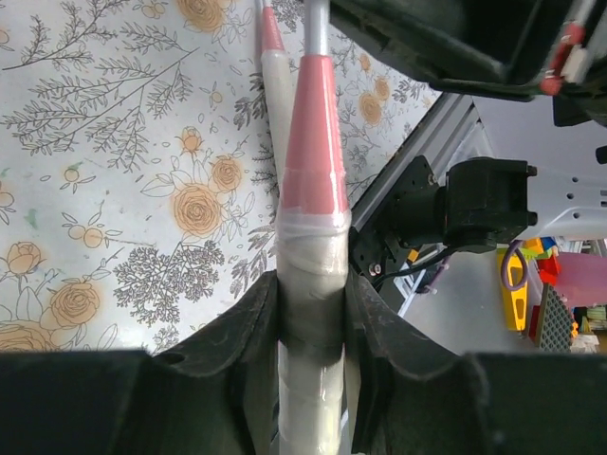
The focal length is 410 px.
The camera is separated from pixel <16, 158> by 24.8 cm.
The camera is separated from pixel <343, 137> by 44.3 cm.
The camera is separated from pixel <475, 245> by 37.8 cm.
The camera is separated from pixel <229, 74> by 35.5 cm.
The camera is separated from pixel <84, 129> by 27.4 cm.
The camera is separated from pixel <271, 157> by 37.5 cm.
